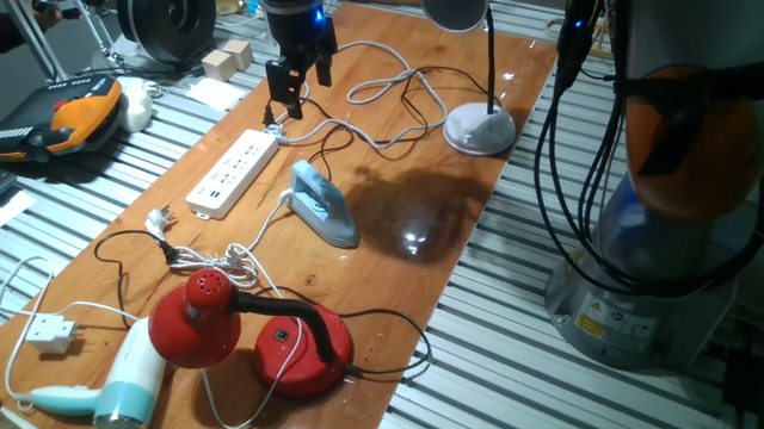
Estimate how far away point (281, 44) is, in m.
0.73
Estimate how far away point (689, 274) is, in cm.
64.9
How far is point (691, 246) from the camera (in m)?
0.65
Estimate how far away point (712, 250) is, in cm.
64.9
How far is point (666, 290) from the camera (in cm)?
65.8
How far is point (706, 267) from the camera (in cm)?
65.2
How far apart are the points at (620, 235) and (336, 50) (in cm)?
48.2
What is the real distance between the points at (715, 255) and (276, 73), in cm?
59.2
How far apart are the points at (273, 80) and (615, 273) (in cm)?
50.6
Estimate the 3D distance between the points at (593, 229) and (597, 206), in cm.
3.2
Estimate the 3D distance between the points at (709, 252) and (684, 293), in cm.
5.8
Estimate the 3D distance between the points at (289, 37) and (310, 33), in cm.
2.8
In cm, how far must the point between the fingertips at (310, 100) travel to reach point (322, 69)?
5.2
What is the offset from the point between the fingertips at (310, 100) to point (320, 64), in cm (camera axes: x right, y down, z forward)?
1.5, -5.5, 0.0
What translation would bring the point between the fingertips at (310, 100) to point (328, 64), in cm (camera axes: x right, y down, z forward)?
2.8, -5.4, -0.2
